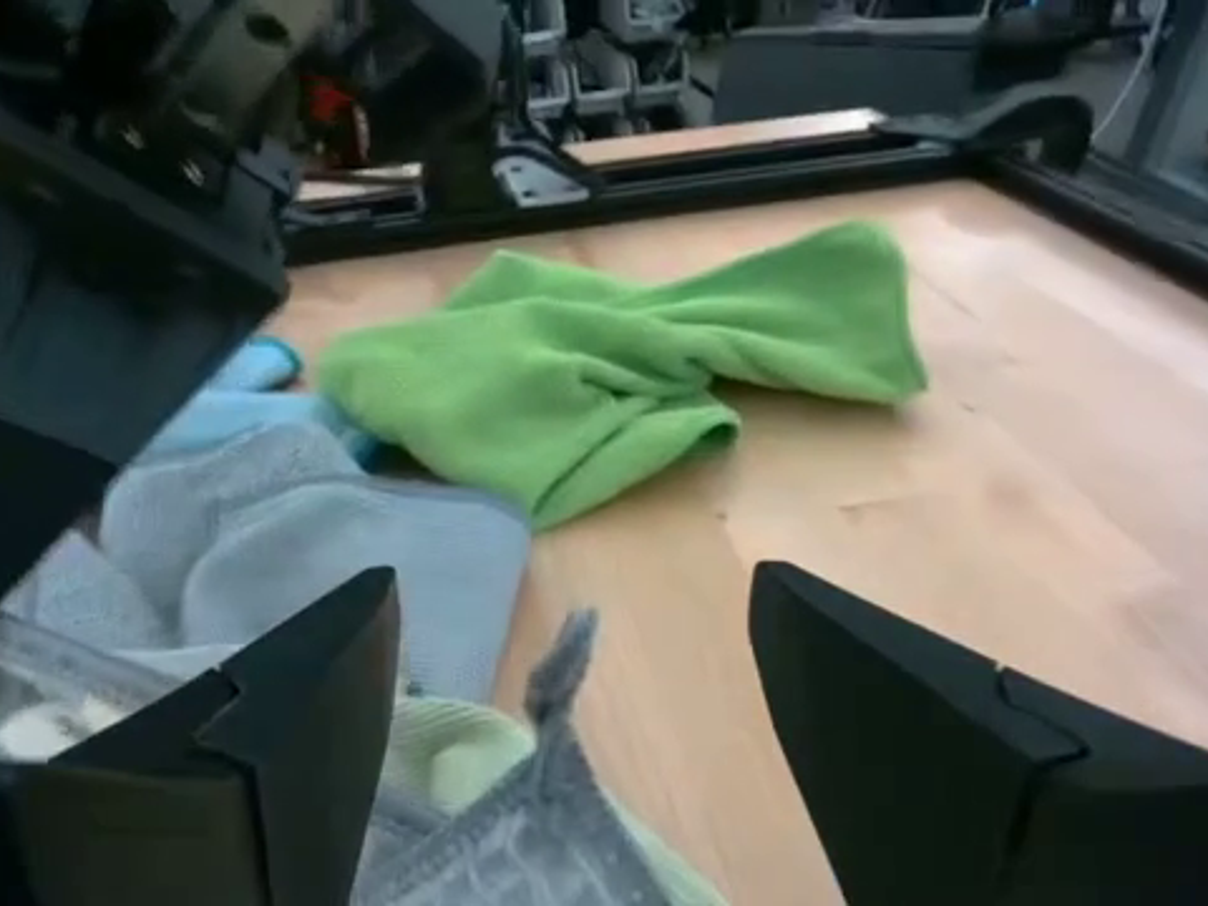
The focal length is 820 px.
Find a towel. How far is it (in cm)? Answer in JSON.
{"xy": [532, 388], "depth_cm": 34.9}
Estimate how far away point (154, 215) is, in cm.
13.2
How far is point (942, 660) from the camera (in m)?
0.076
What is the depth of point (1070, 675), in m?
0.253
